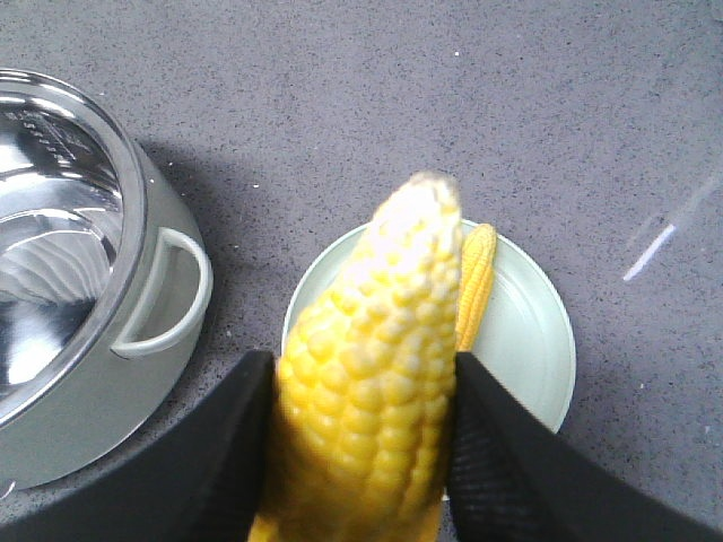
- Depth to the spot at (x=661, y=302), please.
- About 15.7 inches
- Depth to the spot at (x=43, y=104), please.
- About 13.6 inches
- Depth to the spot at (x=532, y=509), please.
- About 2.6 inches
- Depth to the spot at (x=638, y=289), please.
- About 15.9 inches
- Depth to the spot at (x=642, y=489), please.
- About 13.7 inches
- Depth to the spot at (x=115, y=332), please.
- About 11.9 inches
